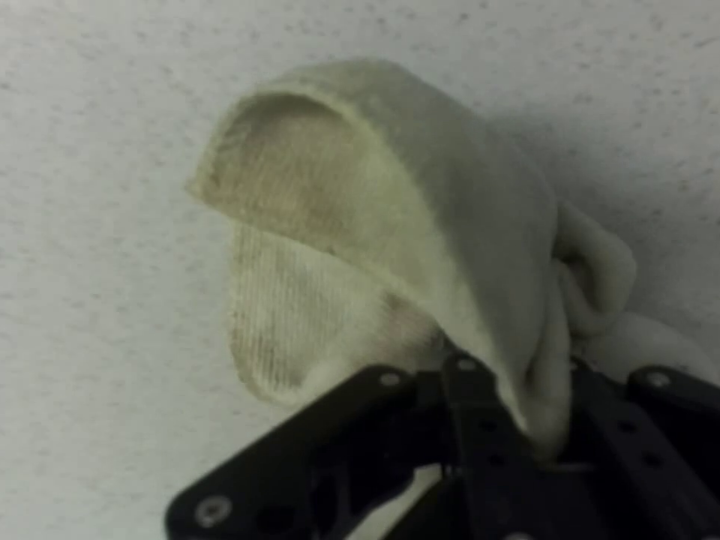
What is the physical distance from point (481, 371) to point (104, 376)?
15.1 cm

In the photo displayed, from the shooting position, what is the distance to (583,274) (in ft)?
0.489

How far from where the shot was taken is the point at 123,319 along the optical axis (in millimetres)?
201

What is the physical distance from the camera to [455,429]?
9.7cm

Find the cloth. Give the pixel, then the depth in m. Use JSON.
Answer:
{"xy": [490, 188], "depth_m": 0.128}

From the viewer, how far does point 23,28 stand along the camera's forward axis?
0.168 m

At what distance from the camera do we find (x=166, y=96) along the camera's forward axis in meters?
0.174

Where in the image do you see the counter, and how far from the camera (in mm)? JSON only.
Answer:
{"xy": [48, 300], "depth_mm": 199}

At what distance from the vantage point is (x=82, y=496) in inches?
9.08

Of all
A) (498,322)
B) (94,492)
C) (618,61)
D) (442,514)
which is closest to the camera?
(442,514)

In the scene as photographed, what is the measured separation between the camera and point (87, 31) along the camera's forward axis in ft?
0.550

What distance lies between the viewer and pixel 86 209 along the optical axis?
0.613ft

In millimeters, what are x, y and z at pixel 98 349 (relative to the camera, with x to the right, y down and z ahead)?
(-96, 29, 206)

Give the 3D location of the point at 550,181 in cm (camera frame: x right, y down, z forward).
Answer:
(6.4, -3.0, 18.1)

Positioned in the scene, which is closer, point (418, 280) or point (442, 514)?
point (442, 514)

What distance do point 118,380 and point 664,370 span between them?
0.183 meters

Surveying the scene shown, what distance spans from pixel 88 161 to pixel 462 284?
132 millimetres

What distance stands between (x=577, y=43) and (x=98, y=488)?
0.243 m

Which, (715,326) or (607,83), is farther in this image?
(715,326)
